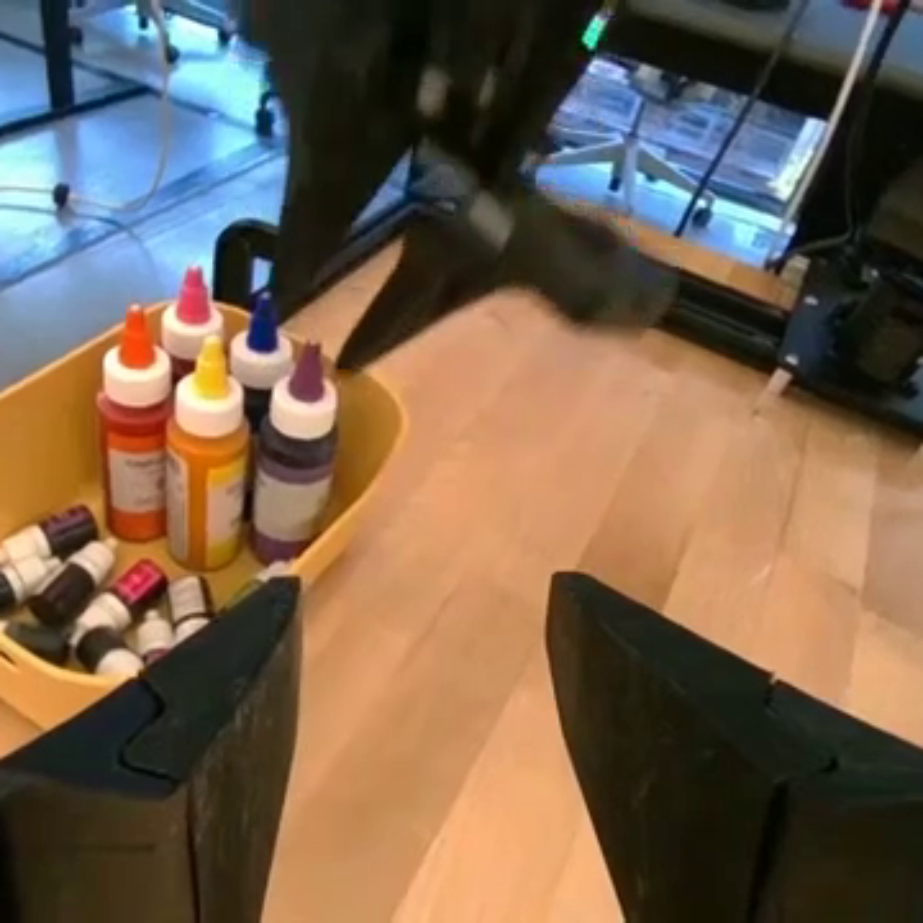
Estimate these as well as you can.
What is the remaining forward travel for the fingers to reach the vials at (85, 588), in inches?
8.7in
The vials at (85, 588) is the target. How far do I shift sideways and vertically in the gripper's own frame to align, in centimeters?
left by 12.9cm, down by 11.5cm
